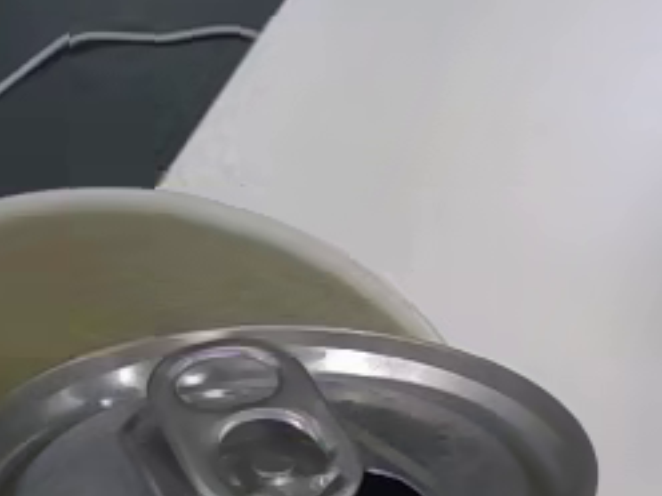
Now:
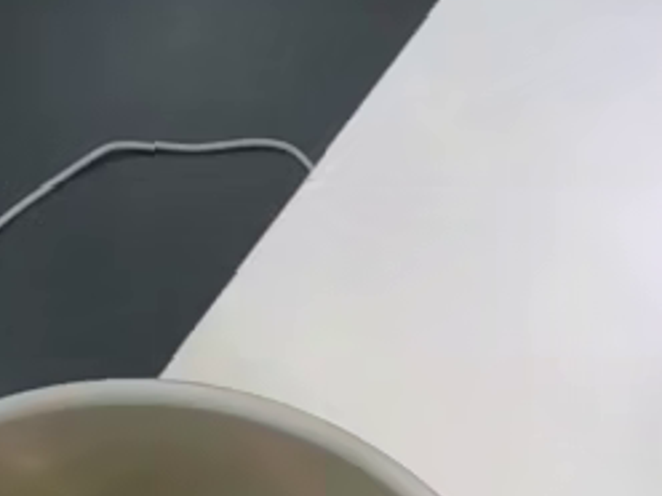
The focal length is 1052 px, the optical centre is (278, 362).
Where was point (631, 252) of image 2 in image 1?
[593, 95]
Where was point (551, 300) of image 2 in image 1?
[514, 145]
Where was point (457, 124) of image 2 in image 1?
out of view
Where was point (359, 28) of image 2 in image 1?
out of view
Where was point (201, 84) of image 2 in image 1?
out of view
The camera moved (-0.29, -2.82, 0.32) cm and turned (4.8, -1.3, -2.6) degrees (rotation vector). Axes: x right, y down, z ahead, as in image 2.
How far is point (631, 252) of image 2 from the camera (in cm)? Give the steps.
In image 1: (593, 95)
Lens distortion: small
Corrected for the turn = (593, 95) rotated by (-4.8, 1.3, 2.6) degrees = (623, 200)
Disparity in y = 200 − 252 = -52 px
Pixels from centre = 200 − 362 = -162 px
Depth = (focal length × move down − pixels from centre × move ahead) ÷ disparity = (1052 × (-2.82) − (-162) × 0.32) ÷ (-52) = (-2966.64 − (-51.84)) ÷ (-52) = -2914.8 ÷ (-52) = 56.1 cm
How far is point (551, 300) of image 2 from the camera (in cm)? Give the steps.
In image 1: (514, 145)
Lens distortion: small
Corrected for the turn = (514, 145) rotated by (-4.8, 1.3, 2.6) degrees = (543, 246)
Disparity in y = 246 − 300 = -54 px
Pixels from centre = 246 − 362 = -116 px
Depth = (focal length × move down − pixels from centre × move ahead) ÷ disparity = (1052 × (-2.82) − (-116) × 0.32) ÷ (-54) = (-2966.64 − (-37.12)) ÷ (-54) = -2929.52 ÷ (-54) = 54.3 cm
